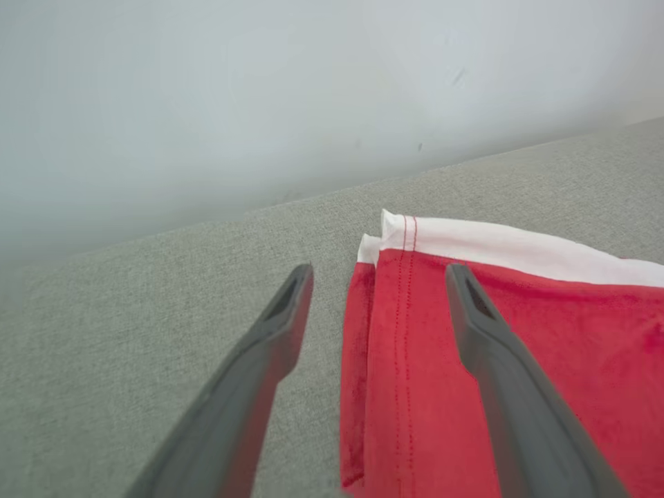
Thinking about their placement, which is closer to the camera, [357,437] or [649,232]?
[357,437]

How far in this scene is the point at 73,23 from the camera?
0.212m

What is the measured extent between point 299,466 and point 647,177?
332 mm

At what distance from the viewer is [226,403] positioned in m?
0.067

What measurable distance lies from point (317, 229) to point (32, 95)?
20.9 cm

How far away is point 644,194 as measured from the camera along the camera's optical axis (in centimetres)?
23.4

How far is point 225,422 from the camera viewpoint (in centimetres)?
6.5

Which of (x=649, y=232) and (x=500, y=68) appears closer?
(x=649, y=232)

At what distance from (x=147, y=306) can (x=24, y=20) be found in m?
0.184

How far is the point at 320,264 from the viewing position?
200mm

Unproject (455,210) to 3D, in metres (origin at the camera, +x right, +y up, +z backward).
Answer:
(0.086, 0.027, -0.228)

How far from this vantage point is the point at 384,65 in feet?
0.954

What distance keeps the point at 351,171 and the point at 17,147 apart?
0.900 ft

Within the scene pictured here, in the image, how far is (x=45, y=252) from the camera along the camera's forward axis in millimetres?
340

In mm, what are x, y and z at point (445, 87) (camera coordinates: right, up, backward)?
(114, 164, -327)

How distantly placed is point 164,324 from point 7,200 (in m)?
0.220

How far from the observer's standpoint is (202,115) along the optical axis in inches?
11.07

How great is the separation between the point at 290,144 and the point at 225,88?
76 millimetres

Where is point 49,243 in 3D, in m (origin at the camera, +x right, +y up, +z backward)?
(-0.256, 0.005, -0.333)

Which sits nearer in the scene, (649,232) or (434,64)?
(649,232)

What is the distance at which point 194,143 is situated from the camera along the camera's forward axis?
0.298 metres

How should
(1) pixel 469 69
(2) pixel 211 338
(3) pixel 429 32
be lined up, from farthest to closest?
(1) pixel 469 69 > (3) pixel 429 32 > (2) pixel 211 338

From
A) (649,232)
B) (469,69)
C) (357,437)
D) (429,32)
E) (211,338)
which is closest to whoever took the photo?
(357,437)
